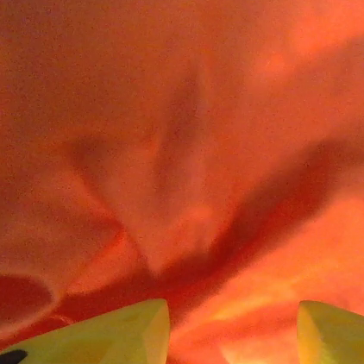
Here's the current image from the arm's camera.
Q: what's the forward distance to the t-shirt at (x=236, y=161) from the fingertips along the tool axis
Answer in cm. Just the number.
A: 10.1
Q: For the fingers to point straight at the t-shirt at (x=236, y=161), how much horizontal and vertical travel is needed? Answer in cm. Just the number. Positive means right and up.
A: (0.2, 0.7)
